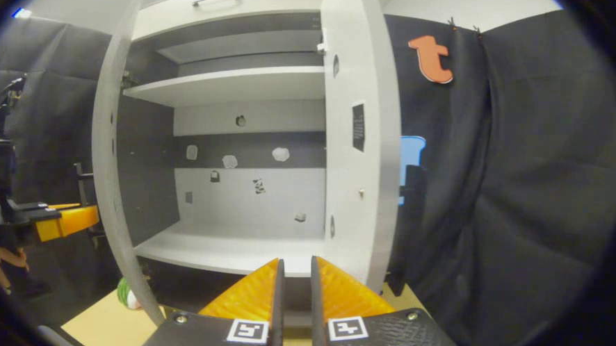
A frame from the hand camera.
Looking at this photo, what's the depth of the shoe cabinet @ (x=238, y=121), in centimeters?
64.0
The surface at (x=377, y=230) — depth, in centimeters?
13.3
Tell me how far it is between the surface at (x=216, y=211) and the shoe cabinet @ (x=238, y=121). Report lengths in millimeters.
341
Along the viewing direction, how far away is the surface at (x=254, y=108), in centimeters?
63.5
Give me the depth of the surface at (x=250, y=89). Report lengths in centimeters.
49.7
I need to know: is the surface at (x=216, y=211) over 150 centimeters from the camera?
no
